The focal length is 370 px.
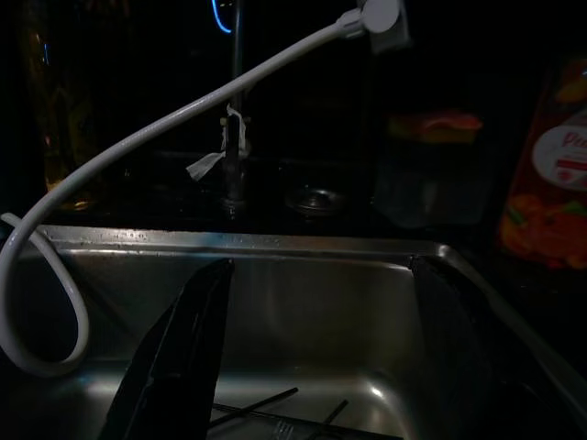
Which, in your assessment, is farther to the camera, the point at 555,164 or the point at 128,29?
the point at 128,29

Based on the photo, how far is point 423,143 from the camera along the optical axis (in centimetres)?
42.0

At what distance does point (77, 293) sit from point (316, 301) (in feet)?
0.884

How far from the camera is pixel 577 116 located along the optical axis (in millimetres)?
339

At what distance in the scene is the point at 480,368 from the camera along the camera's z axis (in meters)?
0.069

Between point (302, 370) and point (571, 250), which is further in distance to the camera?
point (302, 370)

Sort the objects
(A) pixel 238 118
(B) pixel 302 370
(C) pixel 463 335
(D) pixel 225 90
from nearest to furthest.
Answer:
1. (C) pixel 463 335
2. (D) pixel 225 90
3. (A) pixel 238 118
4. (B) pixel 302 370

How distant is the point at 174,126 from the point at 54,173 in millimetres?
192

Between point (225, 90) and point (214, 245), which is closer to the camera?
point (225, 90)

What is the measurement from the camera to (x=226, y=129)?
42.1 centimetres

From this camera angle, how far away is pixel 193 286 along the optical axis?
0.087 meters

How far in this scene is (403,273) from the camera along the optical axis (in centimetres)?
44.1

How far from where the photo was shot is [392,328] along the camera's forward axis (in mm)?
458

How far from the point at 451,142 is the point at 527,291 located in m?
0.176

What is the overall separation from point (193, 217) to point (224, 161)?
8.9cm

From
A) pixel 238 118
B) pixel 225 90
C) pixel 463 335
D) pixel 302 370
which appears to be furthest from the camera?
pixel 302 370

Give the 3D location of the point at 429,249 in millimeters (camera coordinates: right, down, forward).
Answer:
(174, 47, 464)

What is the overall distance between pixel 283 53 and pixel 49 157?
292 millimetres

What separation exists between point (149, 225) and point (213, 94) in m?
0.204

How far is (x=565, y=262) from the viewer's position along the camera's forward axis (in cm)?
38.2

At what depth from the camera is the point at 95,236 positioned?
43.9 centimetres

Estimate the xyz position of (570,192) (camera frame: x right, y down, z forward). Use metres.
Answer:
(0.273, -0.019, 0.359)

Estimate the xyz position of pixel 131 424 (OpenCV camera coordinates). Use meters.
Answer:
(-0.026, 0.035, 0.060)
